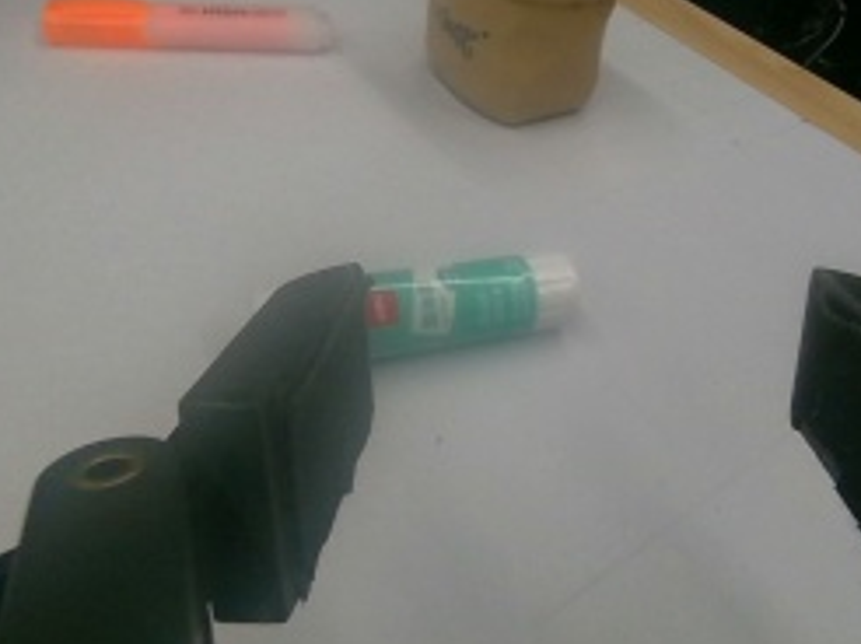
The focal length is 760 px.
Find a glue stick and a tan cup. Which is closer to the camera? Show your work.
Glue stick: pixel (474, 302), depth ~ 22.4 cm
Tan cup: pixel (530, 12), depth ~ 30.7 cm
Compare the depths: 22.4 < 30.7
Closer: glue stick
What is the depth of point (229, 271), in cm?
24.6
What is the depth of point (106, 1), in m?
0.329
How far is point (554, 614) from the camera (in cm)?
18.1
